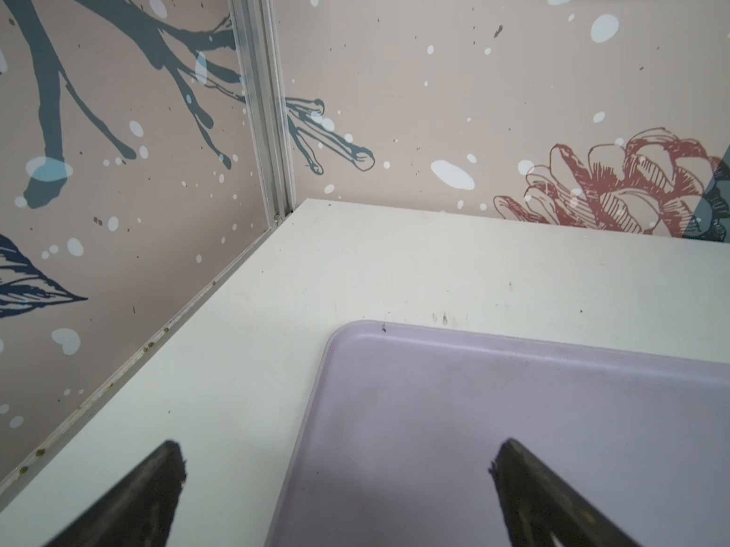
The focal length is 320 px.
forward TCP travel left to the lilac tray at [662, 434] ... 7.2 cm
the lilac tray L/R of the fingertips ... right
